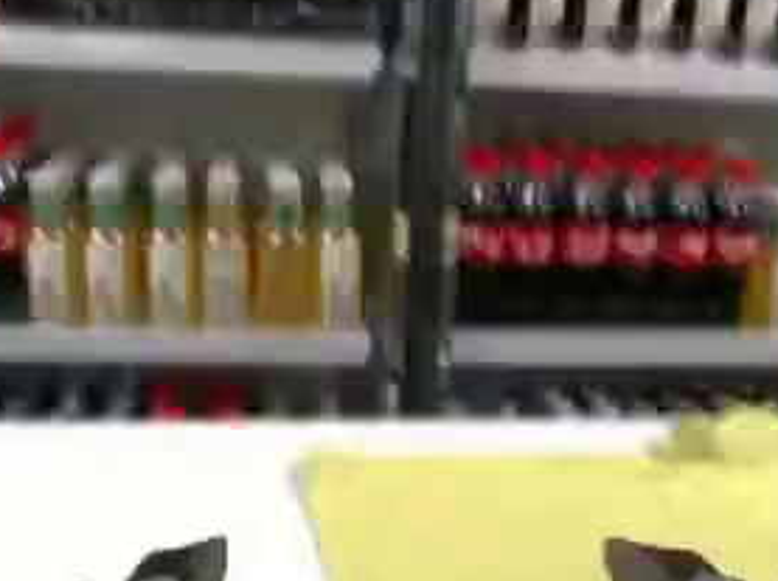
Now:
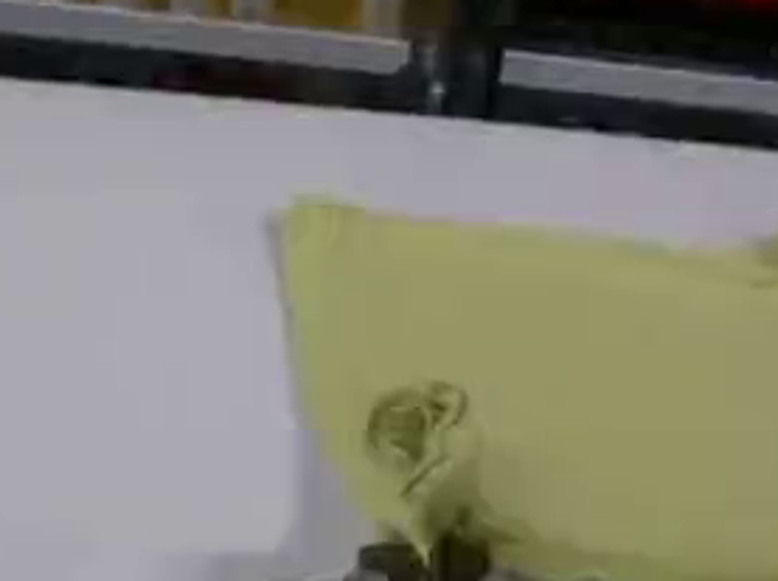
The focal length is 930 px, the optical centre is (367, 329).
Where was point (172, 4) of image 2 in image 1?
[154, 322]
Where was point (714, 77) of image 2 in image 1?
[658, 338]
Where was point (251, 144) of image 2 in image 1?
[174, 463]
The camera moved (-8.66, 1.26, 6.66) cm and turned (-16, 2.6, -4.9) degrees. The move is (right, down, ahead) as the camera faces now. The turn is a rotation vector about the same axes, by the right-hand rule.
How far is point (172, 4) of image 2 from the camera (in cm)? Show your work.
Same point in image 1: (154, 322)
Lens distortion: small
With the camera's turn undone = (154, 322) rotated by (16, -2.6, 4.9) degrees = (111, 32)
Shift in x = 111 - 172 = -61 px
Pixels from centre = 111 - 367 = -256 px
Depth = (focal length * move right - pixels from centre * move ahead) / shift = (930 * (-8.66) - (-256) * 6.66) / (-61) = (-8053.8 - (-1704.96)) / (-61) = -6348.84 / (-61) = 104.1 cm
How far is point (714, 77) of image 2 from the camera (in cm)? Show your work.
Same point in image 1: (658, 338)
Lens distortion: small
With the camera's turn undone = (658, 338) rotated by (16, -2.6, 4.9) degrees = (630, 98)
Shift in x = 630 - 714 = -84 px
Pixels from centre = 630 - 367 = 263 px
Depth = (focal length * move right - pixels from centre * move ahead) / shift = (930 * (-8.66) - 263 * 6.66) / (-84) = (-8053.8 - 1751.58) / (-84) = -9805.38 / (-84) = 116.7 cm
